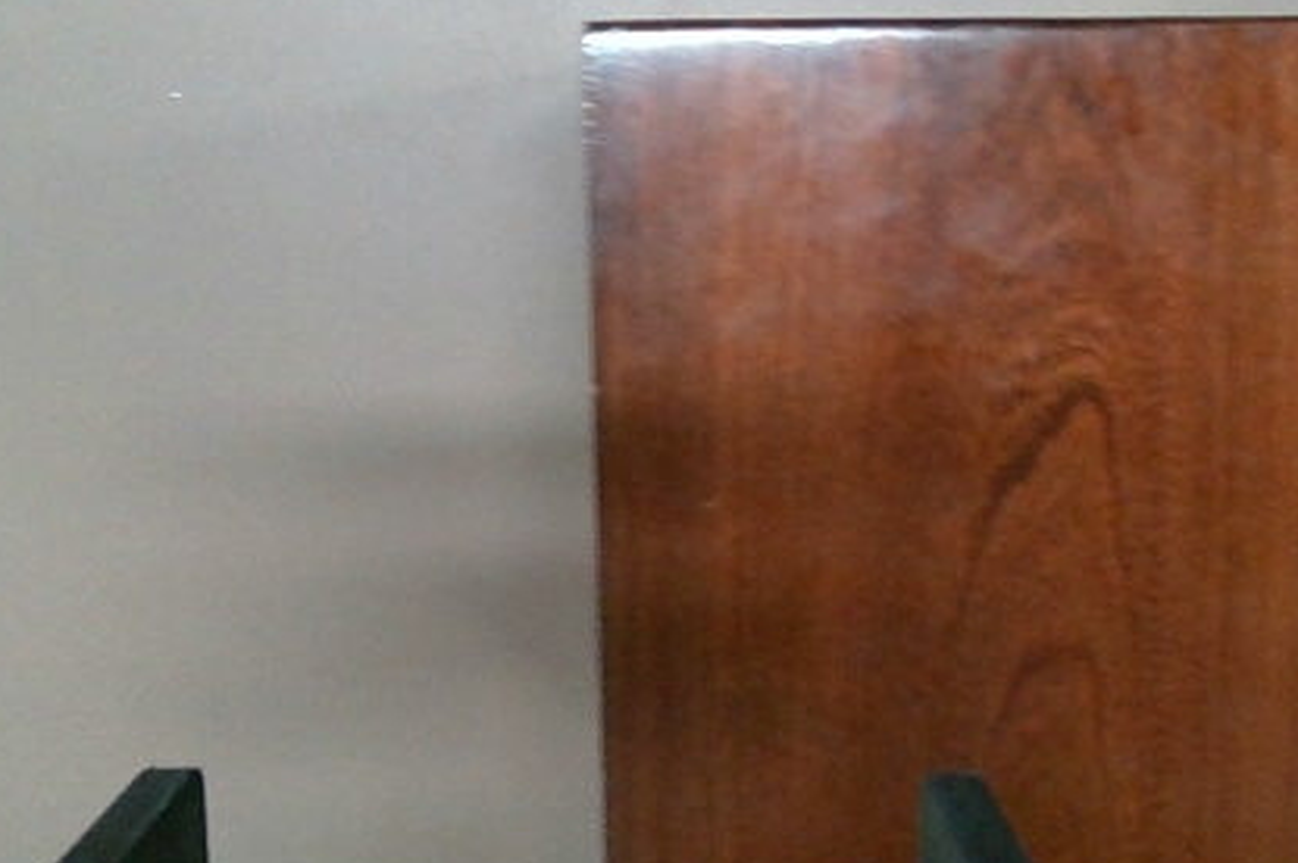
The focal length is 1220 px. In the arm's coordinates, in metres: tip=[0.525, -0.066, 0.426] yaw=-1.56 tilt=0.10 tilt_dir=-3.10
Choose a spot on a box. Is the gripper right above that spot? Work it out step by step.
Box: pixel (993, 520)
Spot straight below the gripper: (606, 407)
Error right in the image: about 0.125 m
Error up in the image: about -0.041 m
Image right, in the arm's axes = (cos(yaw), sin(yaw)) = (cos(-1.56), sin(-1.56)) = (0.011, -1.000)
Image up, in the arm's axes = (-sin(yaw), cos(yaw)) = (1.000, 0.011)
Move = error right * image right + error up * image up = 0.125 * (0.011, -1.000) + (-0.041) * (1.000, 0.011) = (-0.040, -0.125) m
New position = tip + move = (0.525, -0.066) + (-0.040, -0.125) = (0.485, -0.191) m
Length of the move = sqrt((-0.040)^2 + (-0.125)^2) = 0.131 m
Lined up (within 0.02 m)? 0.131 >= 0.02, so no
